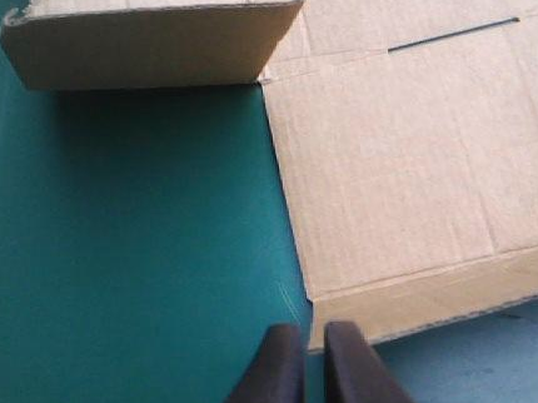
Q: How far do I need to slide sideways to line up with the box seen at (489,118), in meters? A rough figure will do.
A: Right: 0.08 meters.
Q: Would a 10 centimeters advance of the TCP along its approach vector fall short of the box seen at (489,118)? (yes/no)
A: Yes.
